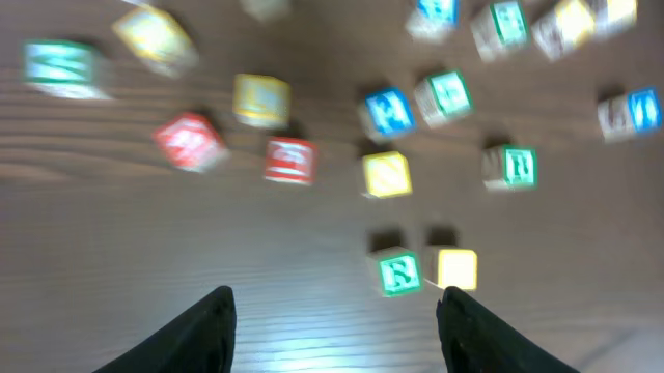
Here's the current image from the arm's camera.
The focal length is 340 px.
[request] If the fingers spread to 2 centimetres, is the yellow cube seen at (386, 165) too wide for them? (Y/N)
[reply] Y
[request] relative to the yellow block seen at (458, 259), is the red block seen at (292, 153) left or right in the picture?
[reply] left
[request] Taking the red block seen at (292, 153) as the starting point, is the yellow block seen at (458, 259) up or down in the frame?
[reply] down
